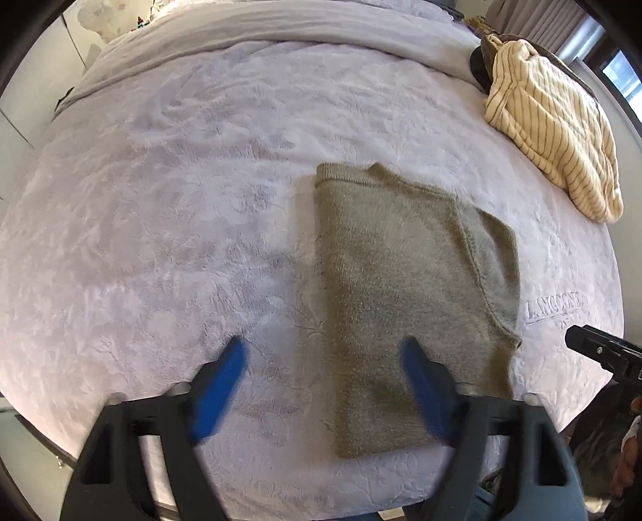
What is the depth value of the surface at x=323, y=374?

22.7 cm

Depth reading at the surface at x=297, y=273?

25.0 cm

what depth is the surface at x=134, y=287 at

23.1 cm

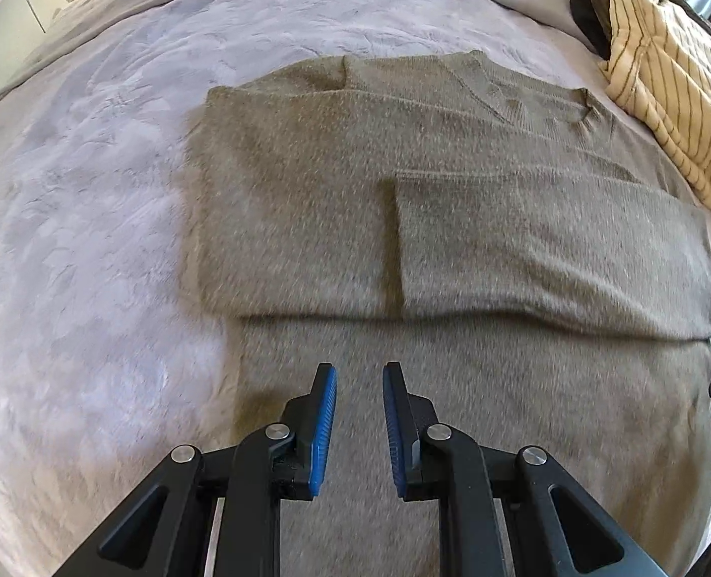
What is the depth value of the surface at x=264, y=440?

6.9 cm

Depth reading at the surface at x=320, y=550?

10.9 cm

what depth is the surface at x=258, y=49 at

19.2 cm

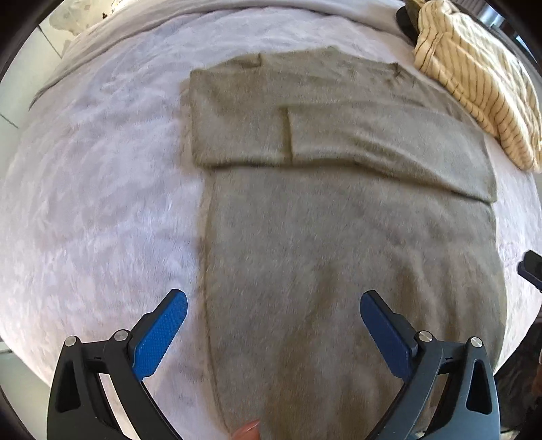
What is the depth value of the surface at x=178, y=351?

15.7 cm

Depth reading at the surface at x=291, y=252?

17.9 cm

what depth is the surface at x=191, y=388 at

14.9 cm

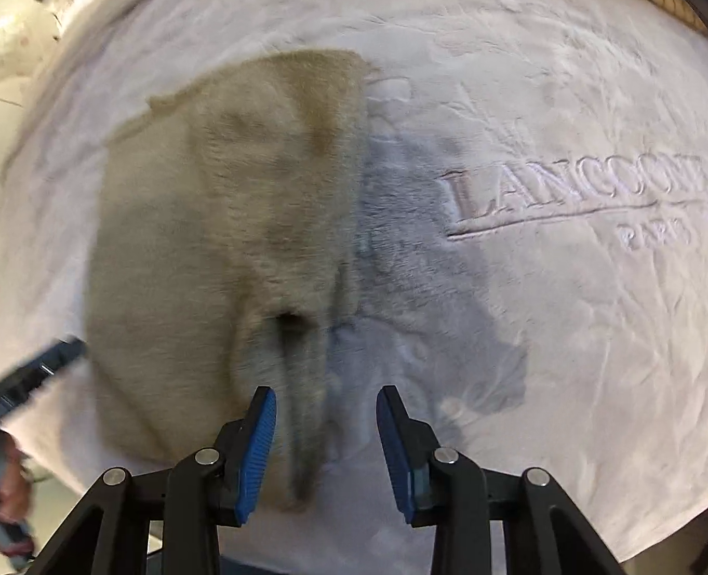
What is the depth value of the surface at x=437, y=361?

13.7 cm

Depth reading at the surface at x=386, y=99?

15.5 cm

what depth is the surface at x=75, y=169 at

25.0 cm

